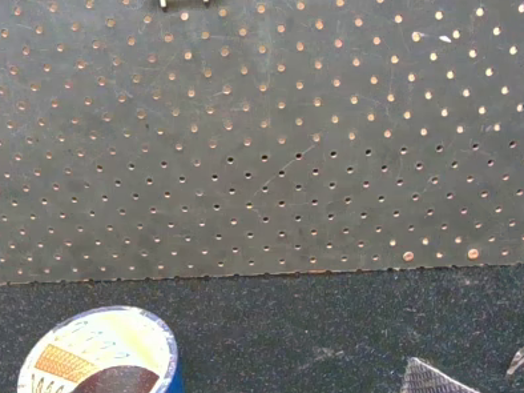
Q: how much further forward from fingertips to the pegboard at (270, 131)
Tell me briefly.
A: About 24.8 cm.
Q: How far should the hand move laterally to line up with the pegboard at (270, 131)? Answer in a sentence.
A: That's 4.8 cm right.
